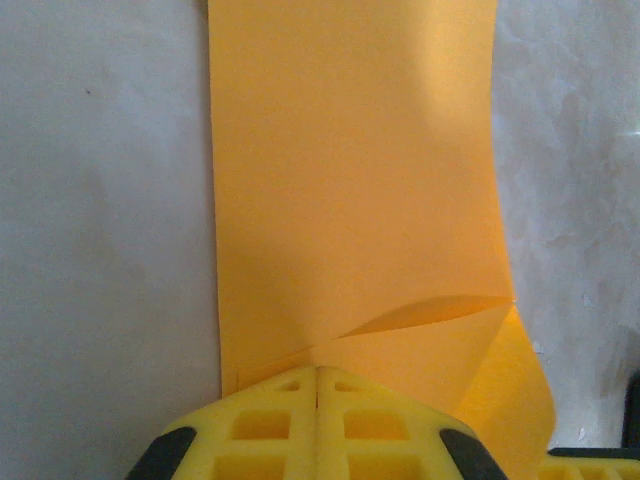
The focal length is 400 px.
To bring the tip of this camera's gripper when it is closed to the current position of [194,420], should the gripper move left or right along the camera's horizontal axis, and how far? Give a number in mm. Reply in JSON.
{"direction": "left", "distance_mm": 21}

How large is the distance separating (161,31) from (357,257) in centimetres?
6.5

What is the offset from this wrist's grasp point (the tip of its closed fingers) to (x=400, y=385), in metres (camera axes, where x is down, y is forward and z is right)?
(0.007, 0.021, 0.025)

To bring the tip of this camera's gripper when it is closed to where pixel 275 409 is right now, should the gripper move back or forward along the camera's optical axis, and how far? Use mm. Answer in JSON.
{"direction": "back", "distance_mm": 23}

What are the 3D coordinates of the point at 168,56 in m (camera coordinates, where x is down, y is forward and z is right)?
(-0.034, 0.071, -0.026)

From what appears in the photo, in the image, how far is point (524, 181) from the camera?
149 millimetres

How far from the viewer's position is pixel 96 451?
6.9 centimetres

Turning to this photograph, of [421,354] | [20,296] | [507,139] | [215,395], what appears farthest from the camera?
[507,139]

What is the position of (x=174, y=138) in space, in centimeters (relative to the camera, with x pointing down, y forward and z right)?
(-1.9, 7.3, -2.6)

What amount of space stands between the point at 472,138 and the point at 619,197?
5.55 inches

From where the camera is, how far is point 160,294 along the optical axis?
0.073 m

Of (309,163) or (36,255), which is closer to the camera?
(36,255)

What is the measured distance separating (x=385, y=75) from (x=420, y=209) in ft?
0.125

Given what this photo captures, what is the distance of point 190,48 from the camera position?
2.87 inches

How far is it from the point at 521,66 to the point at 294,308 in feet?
0.405

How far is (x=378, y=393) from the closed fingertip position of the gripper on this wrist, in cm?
2.2

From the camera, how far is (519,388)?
0.160 metres

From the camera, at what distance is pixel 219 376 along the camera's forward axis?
0.082m

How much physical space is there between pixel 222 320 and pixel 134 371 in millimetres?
19

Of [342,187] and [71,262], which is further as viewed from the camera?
[342,187]

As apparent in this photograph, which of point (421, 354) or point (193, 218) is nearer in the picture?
point (193, 218)

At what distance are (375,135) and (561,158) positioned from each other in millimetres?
110

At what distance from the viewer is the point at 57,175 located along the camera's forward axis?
2.46 inches

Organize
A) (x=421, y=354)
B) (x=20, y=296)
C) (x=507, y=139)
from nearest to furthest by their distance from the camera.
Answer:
(x=20, y=296), (x=421, y=354), (x=507, y=139)

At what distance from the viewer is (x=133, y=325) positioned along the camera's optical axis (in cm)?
7.1

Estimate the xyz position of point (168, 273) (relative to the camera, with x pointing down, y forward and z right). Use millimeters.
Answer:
(6, 74, -27)

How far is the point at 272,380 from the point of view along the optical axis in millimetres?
82
